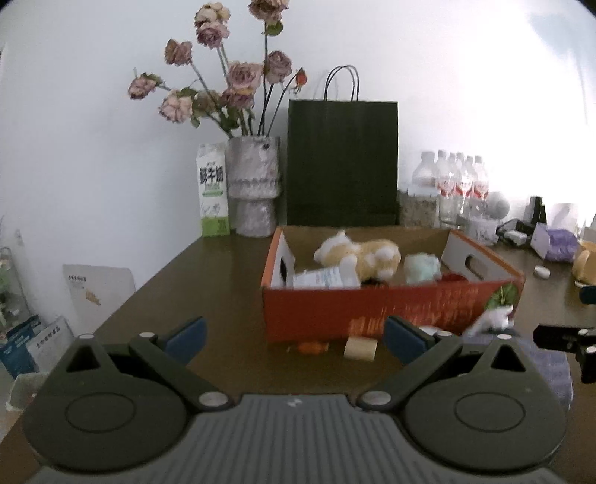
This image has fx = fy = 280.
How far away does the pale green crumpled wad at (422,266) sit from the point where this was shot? Somewhere near 14.3 inches.
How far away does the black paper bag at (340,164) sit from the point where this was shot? Somewhere near 23.7 inches.
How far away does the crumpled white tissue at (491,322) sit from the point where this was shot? Somewhere near 9.8 inches.
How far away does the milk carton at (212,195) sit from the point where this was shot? Somewhere near 26.1 inches.
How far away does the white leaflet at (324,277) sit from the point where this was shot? Somewhere near 12.9 inches.
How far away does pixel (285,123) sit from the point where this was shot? Somewhere near 26.4 inches.
